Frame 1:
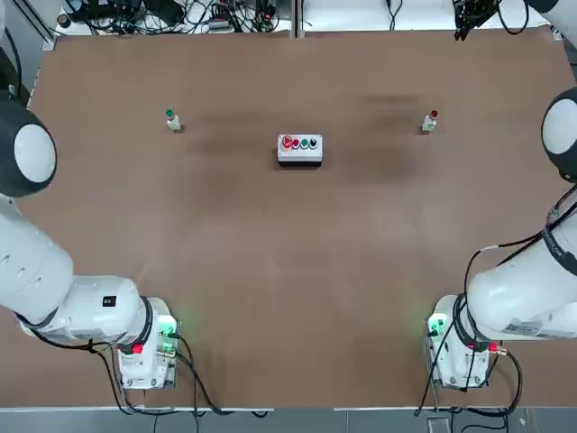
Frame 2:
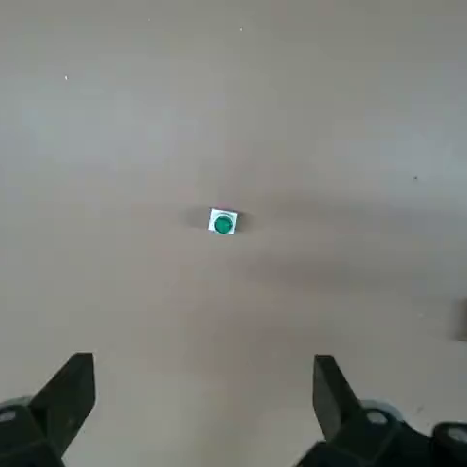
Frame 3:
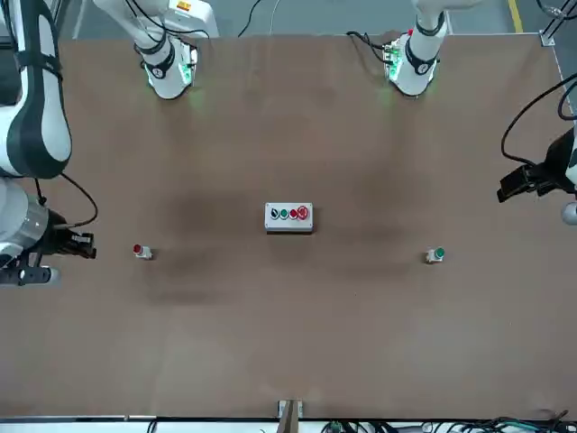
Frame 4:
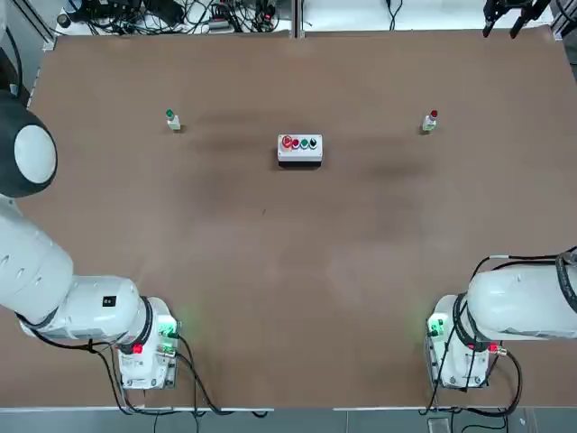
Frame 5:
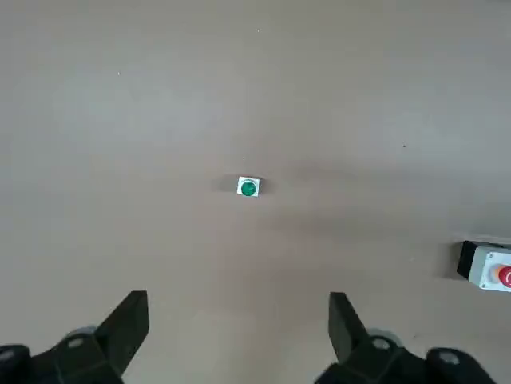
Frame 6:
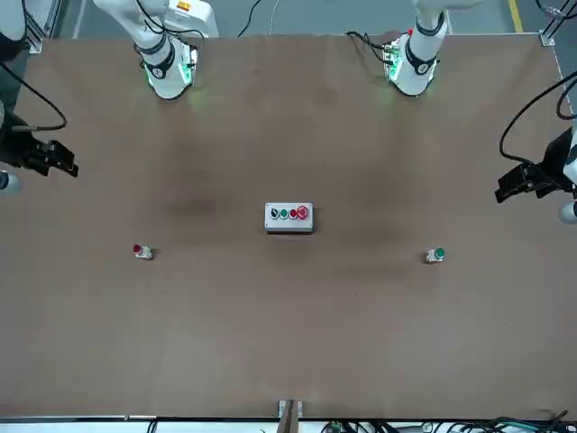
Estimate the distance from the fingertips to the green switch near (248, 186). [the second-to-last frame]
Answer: 36.4 cm.
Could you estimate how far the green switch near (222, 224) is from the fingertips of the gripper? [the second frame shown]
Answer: 35.8 cm.
